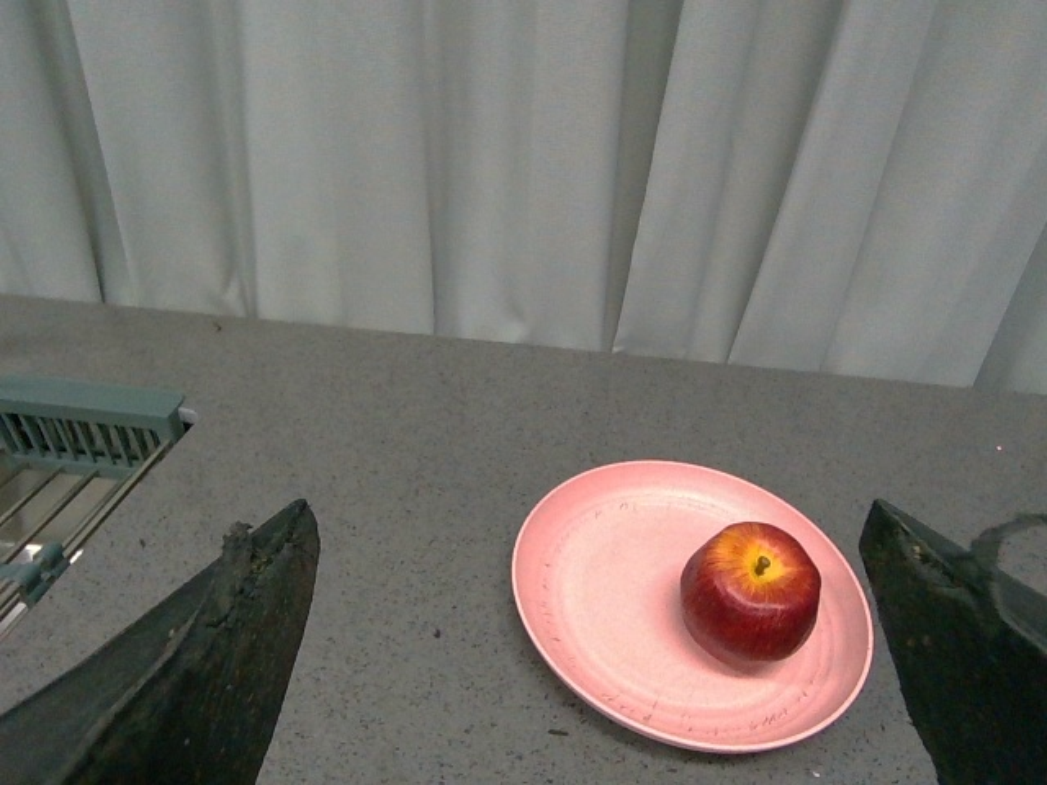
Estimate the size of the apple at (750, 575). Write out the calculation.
True size ≈ 8.0 cm
Opposite edges: (750, 522), (750, 663)
Size in pixels = 663 − 522 = 141 px
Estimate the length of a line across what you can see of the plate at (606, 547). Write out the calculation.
True size ≈ 22.3 cm
Opposite edges: (526, 523), (859, 690)
Size in pixels = √((859 − 526)² + (690 − 523)²) = 373 px
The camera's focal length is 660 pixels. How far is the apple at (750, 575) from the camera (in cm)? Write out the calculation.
Distance from the camera = focal length × true size / size in pixels = 660 × 8.0 / 141 = 37.4 cm
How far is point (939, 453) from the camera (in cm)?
60.5
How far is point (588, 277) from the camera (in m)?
0.68
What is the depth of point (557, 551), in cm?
46.1
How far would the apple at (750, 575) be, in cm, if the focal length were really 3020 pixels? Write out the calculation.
Distance from the camera = focal length × true size / size in pixels = 3020 × 8.0 / 141 = 171.3 cm
